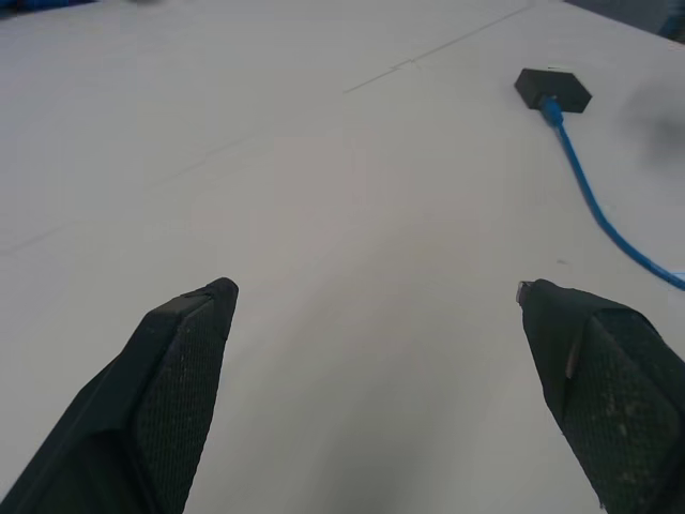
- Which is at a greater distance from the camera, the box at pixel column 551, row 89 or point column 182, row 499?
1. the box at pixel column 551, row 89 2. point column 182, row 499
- 1
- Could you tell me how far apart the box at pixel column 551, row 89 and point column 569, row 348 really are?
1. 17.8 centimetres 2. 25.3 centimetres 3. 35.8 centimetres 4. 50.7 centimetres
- 3
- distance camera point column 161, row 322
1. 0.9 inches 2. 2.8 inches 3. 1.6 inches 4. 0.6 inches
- 2
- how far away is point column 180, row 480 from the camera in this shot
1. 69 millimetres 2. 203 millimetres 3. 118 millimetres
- 1
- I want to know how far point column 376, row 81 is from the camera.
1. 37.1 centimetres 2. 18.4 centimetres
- 1
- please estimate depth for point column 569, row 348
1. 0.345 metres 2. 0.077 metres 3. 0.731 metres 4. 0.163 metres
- 2
